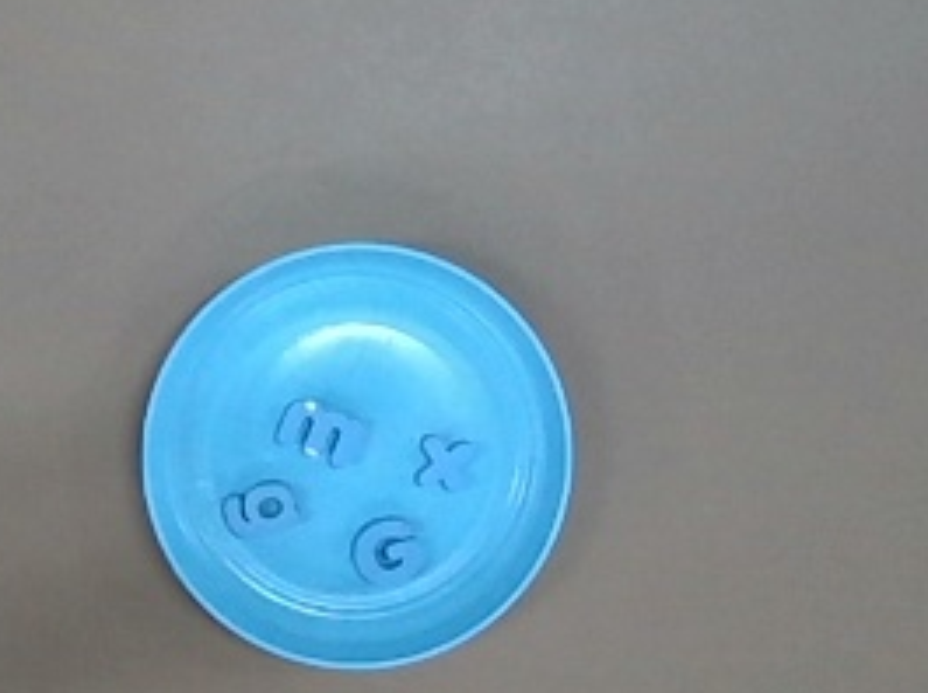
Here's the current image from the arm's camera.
Q1. Edge to edge, how wide is the blue plate at (355, 323), in centimetres?
A1. Probably around 20.0cm.

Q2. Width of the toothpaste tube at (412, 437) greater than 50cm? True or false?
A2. I don't see the toothpaste tube anywhere in the frame.

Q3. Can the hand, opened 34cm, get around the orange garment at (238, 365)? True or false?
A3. I can't tell, because I don't see any orange garment.

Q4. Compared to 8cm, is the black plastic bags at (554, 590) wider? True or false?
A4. I'd need a view that shows the black plastic bags, and this one doesn't.

